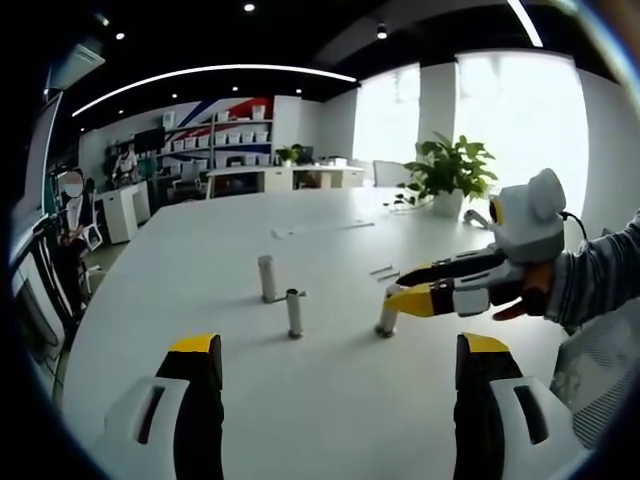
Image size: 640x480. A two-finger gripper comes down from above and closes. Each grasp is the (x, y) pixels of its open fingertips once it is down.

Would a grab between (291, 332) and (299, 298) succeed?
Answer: Yes

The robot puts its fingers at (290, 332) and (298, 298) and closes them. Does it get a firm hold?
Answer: Yes

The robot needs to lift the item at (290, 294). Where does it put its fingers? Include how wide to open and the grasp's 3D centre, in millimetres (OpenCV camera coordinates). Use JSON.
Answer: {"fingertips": [[277, 314], [311, 315]], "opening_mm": 37, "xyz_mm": [-42, 77, 217]}

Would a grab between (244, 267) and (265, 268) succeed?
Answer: No

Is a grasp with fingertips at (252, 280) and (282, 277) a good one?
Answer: Yes

